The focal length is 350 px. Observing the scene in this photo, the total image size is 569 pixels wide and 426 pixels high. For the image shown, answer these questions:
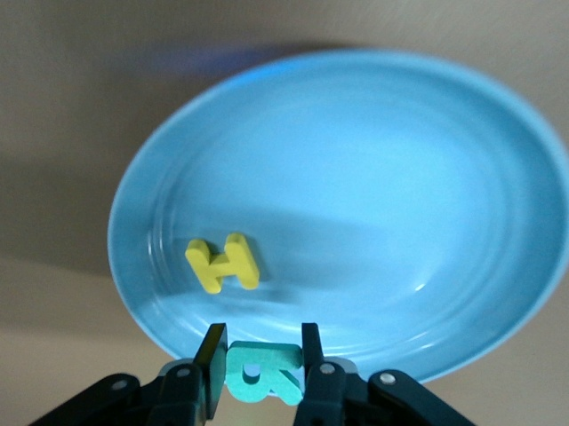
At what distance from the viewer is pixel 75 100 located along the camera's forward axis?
0.131 metres

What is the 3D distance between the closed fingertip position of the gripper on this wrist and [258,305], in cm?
2.9

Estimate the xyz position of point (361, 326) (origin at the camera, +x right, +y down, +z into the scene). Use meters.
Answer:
(0.043, 0.065, 0.199)

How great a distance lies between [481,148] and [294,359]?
0.377ft

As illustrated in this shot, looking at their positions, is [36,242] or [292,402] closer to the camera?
[292,402]

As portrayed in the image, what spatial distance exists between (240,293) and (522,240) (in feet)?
0.452

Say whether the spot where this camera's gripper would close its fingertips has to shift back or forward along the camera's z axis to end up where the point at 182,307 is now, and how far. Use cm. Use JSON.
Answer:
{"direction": "forward", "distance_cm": 2.0}

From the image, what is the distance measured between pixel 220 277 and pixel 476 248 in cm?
12.7

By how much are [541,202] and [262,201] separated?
11.3 centimetres

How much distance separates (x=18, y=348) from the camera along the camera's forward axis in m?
0.222

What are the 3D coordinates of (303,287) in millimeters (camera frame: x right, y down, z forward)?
(9, 40, 185)

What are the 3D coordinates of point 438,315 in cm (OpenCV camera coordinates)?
(8.4, 5.6, 18.8)

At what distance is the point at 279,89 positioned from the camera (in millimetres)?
120

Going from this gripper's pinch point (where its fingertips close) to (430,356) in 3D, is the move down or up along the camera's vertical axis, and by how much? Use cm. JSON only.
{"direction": "down", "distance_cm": 2.0}

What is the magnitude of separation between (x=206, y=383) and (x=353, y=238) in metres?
0.090

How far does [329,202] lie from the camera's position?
0.154 metres

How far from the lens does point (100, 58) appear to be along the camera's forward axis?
0.122 meters

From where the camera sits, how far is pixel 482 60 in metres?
0.121

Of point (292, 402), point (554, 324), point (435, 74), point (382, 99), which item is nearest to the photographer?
point (435, 74)

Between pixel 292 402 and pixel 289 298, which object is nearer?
pixel 292 402

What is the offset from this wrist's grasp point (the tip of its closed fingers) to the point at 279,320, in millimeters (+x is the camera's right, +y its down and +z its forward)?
(7, 1, 33)

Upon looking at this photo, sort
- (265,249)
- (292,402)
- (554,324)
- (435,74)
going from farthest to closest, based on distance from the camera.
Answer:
(554,324), (265,249), (292,402), (435,74)

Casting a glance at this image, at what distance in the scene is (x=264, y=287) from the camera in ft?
0.606

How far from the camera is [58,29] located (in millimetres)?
117

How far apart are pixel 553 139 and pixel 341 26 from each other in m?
0.079

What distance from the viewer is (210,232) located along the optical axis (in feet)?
0.537

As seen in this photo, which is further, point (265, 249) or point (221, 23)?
point (265, 249)
